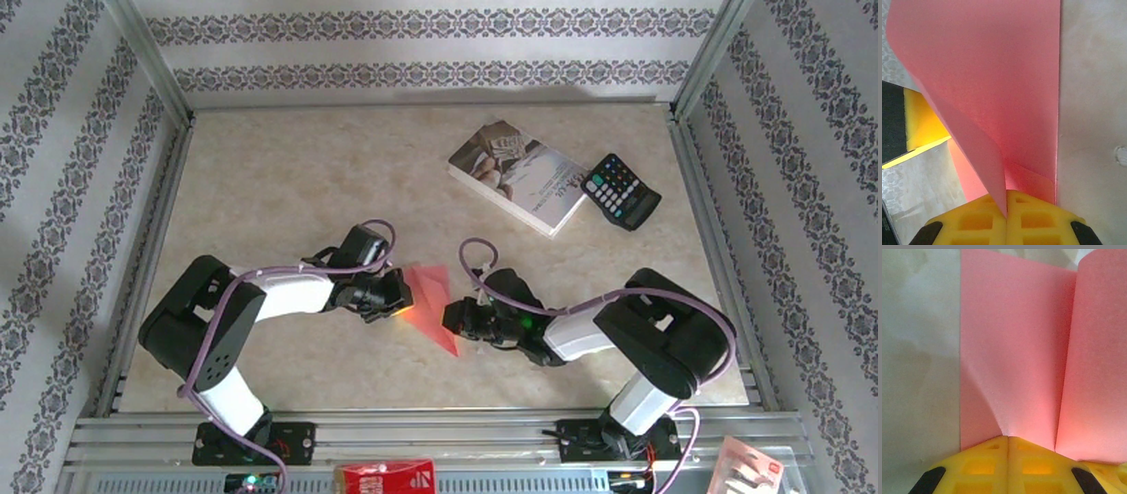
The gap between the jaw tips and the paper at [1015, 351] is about 2 inches.
